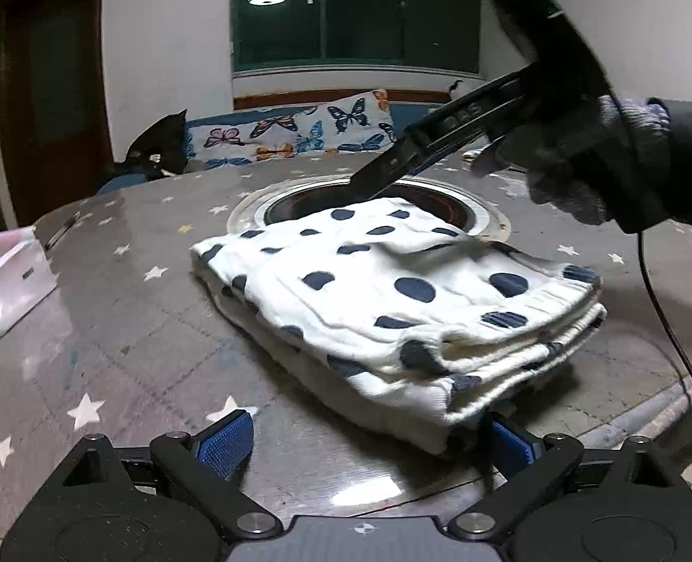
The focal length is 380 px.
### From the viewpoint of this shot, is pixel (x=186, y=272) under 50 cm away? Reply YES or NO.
YES

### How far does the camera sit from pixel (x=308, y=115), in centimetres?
192.1 cm

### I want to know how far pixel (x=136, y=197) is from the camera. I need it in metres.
0.555 m

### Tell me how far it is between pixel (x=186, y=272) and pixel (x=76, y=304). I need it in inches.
4.1 in

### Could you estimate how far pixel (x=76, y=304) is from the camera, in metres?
0.260 m

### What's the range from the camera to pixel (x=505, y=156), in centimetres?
22.3 cm

